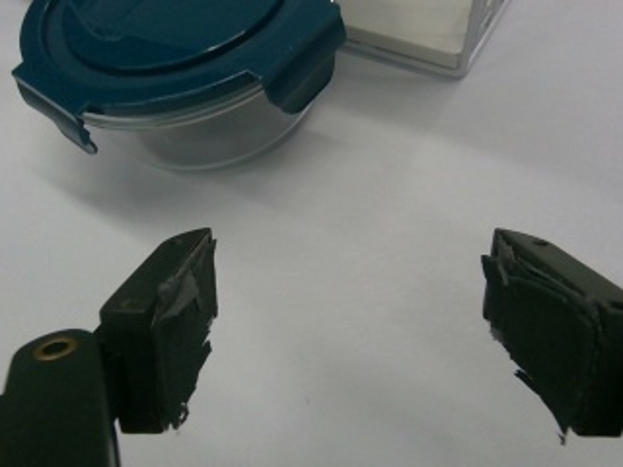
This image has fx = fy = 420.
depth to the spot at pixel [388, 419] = 16.1 centimetres.
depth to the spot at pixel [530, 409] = 15.6 centimetres.
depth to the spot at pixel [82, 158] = 24.7 centimetres.
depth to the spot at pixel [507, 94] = 22.7 centimetres.
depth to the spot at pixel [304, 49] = 17.0 centimetres.
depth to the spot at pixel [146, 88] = 16.5 centimetres.
